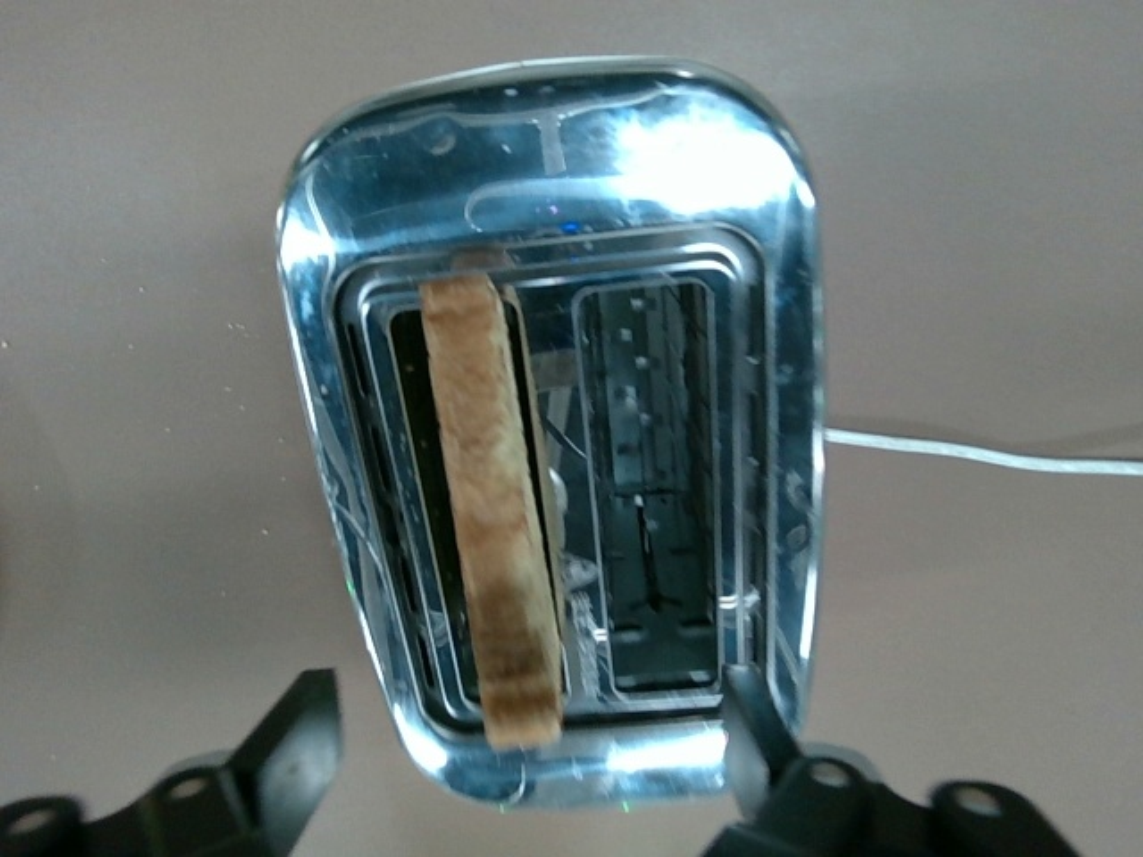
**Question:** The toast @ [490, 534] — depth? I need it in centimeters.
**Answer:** 16.9 centimeters

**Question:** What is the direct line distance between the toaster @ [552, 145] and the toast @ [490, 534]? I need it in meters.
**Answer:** 0.098 meters

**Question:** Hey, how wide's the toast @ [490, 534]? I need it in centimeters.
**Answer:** 2.0 centimeters

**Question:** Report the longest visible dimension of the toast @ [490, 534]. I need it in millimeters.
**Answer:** 122 millimeters

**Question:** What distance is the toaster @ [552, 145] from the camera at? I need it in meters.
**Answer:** 0.173 meters

